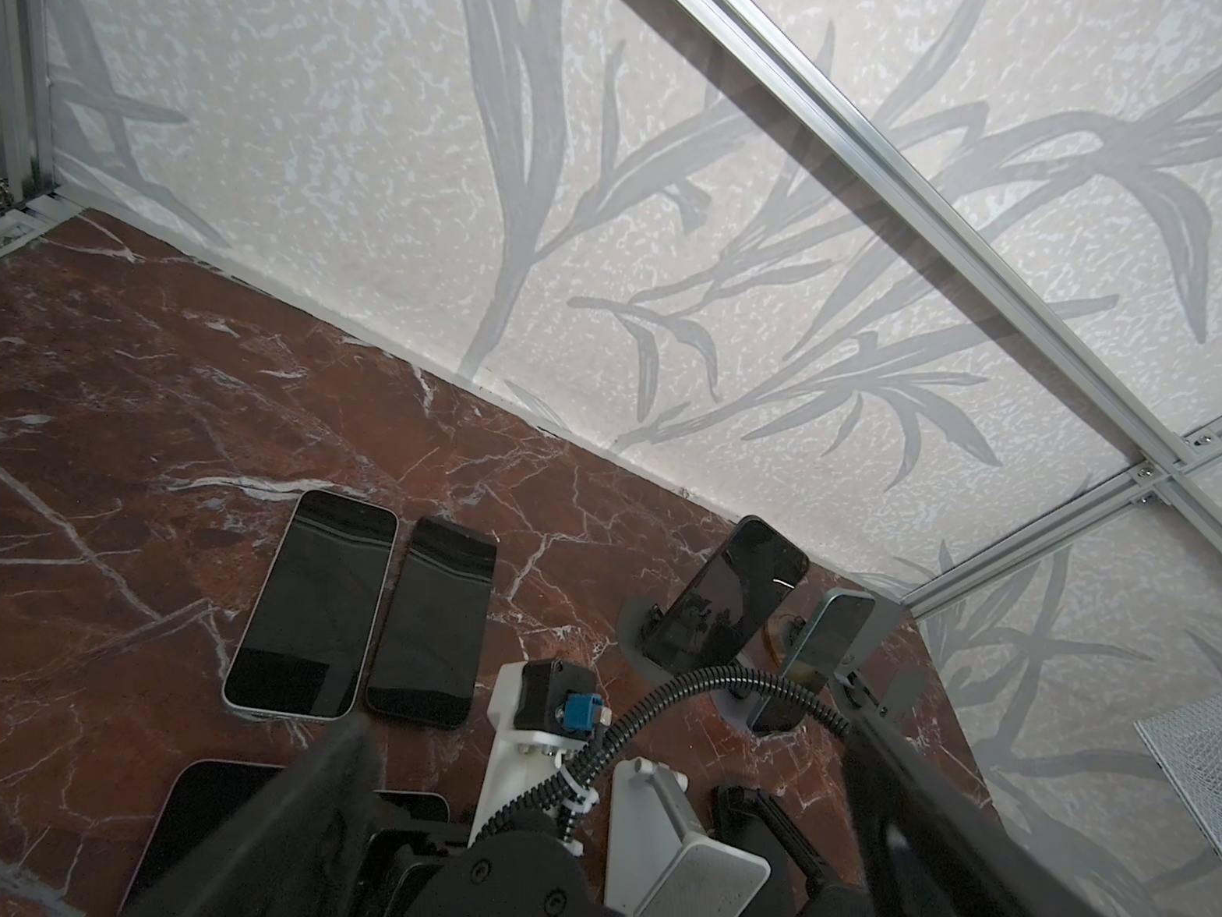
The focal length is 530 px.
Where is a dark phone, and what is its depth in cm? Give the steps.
Position in the image: (422, 678)
Endpoints: (411, 721), (464, 528)
Size in pixels = sqrt((464 - 411)^2 + (721 - 528)^2) = 200 px
True size ≈ 14.3 cm
Depth = focal length * true size / size in pixels = 530 * 14.3 / 200 = 37.9 cm
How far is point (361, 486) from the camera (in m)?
0.43
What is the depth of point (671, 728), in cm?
46.1
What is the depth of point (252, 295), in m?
0.48
